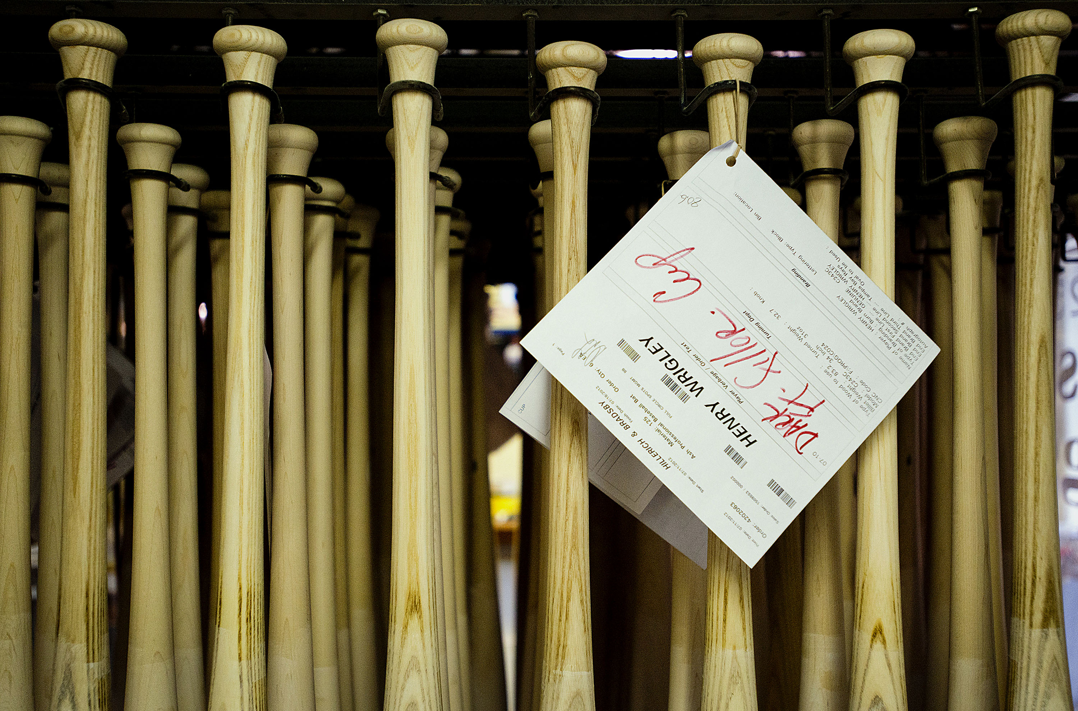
Q: what is distance between the wooden baseball bat at x=221, y=354 and the metal hook at x=857, y=91
[centimetres] A rough figure will do.
A: 53 cm.
Q: what is distance between the bat knob at x=727, y=56 and the paper order tag at x=732, y=349
[centimetres] A rough figure will do.
A: 21 cm.
Q: what is distance between pixel x=307, y=433 and the string tie on tag at x=736, y=124
[centimetres] A rough figure will do.
A: 40 cm.
Q: what is distance between pixel x=566, y=224 and pixel x=25, y=141
[centimetres] A rough figure will do.
A: 41 cm.
Q: Please report the distance between the lens and pixel x=25, y=141. [centimetres] A rough figure will do.
A: 76 cm.
Q: Need depth of the metal hook at x=857, y=91 from the camera. [centimetres] A rough figure will do.
A: 73 cm.
Q: Give me the depth of the string tie on tag at x=736, y=124. [centimetres] A rough figure will do.
A: 73 cm.
